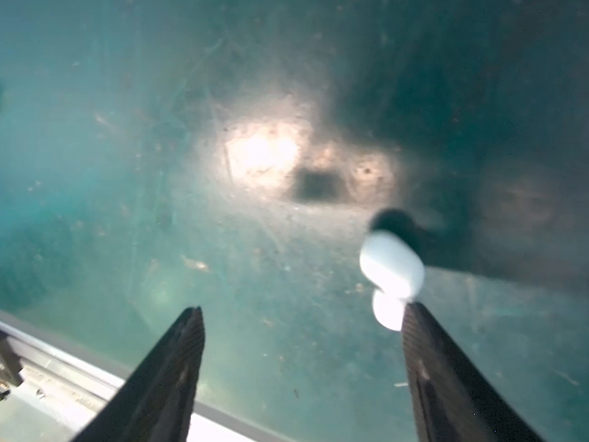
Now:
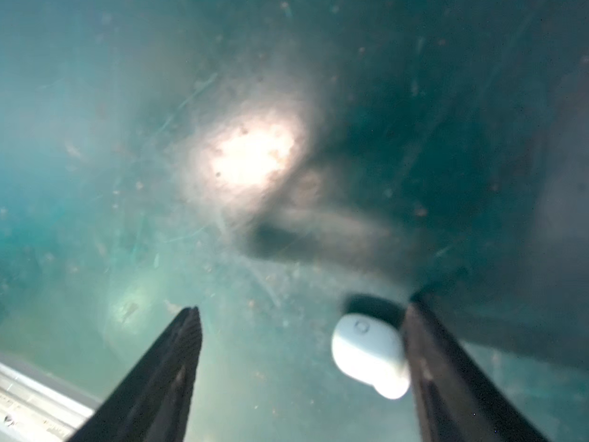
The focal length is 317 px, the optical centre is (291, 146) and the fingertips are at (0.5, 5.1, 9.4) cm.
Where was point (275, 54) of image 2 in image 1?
[270, 18]
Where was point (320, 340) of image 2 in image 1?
[319, 280]
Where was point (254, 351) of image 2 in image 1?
[262, 298]
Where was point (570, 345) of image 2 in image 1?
[533, 264]
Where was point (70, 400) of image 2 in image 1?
[98, 369]
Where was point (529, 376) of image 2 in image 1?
[500, 296]
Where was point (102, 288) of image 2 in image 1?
[126, 250]
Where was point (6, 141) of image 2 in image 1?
[42, 117]
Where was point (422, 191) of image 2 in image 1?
[397, 129]
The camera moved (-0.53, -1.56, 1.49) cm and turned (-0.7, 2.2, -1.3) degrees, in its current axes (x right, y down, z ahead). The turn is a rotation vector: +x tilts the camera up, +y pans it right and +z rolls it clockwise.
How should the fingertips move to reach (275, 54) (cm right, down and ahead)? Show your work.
Same point in image 1: (270, 18)
Lens distortion: small, but non-square pixels can throw off triangulation
Estimated depth ≈ 8.0 cm
Right of the camera ≈ -0.4 cm
Down from the camera ≈ -2.1 cm
Offset = (right, down, depth) - fingertips = (-0.4, -2.1, 8.0) - (0.5, 5.1, 9.4) = (-0.9, -7.2, -1.4) cm
Between the fingers? no
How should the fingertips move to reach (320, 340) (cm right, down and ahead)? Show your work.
Same point in image 1: (319, 280)
Lens distortion: small
Corrected for the turn = (319, 280) rotated by (0.7, -2.2, 1.3) degrees = (304, 276)
Disparity in y = 276 - 340 = -64 px
Pixels from centre = 276 - 146 = 130 px
Depth = (focal length × move down - pixels from centre × move ahead) / disparity = (317 × (-1.56) - 130 × 1.49) / (-64) = (-494.52 - 193.7) / (-64) = -688.22 / (-64) = 10.8 cm
Right of the camera ≈ 1.0 cm
Down from the camera ≈ 6.2 cm
Offset = (right, down, depth) - fingertips = (1.0, 6.2, 10.8) - (0.5, 5.1, 9.4) = (0.5, 1.1, 1.4) cm
Between the fingers? maybe
